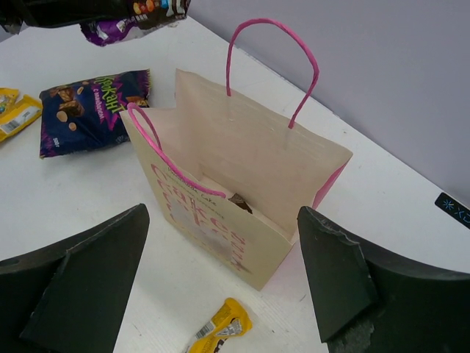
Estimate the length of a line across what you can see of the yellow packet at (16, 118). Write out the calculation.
Real size ≈ 5.0 cm
Endpoints: (9, 109), (24, 127)
Apparent size = √((24 − 9)² + (127 − 109)²) = 23 px
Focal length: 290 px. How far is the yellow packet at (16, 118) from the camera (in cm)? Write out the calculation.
Distance = focal length × real size / apparent size = 290 × 5.0 / 23 = 63.0 cm
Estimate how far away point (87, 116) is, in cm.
53.1
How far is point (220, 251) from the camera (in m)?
0.398
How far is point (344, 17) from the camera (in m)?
0.457
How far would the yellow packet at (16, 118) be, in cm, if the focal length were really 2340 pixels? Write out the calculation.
Distance = focal length × real size / apparent size = 2340 × 5.0 / 23 = 508.7 cm
